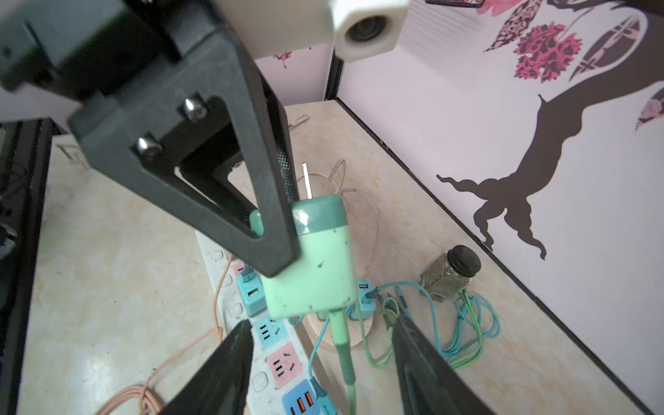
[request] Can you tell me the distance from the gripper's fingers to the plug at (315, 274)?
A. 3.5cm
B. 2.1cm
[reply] B
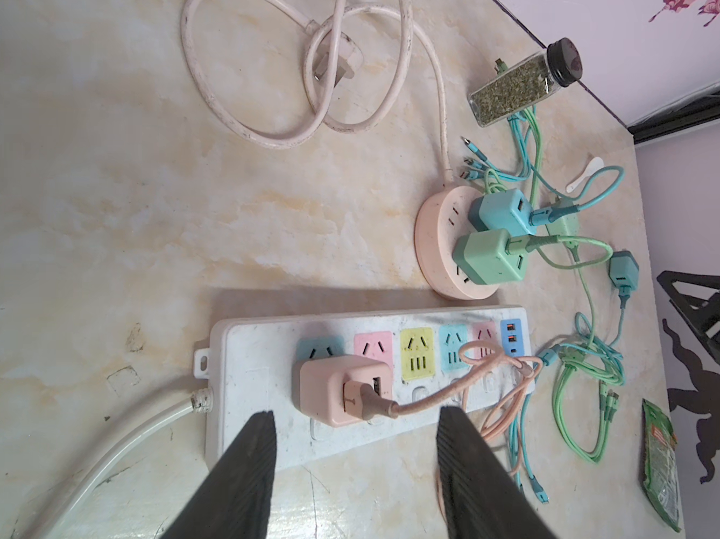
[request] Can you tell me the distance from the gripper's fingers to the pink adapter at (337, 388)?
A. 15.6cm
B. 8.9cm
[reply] B
